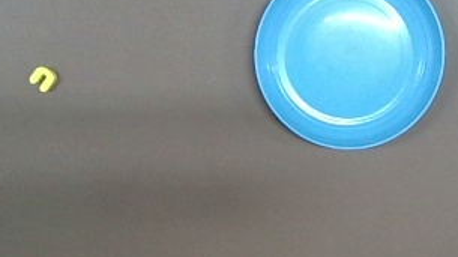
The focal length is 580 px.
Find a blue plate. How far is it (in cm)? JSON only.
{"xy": [350, 41], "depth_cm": 61.8}
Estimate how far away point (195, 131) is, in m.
0.64
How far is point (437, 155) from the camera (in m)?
0.64
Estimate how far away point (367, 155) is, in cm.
63.8
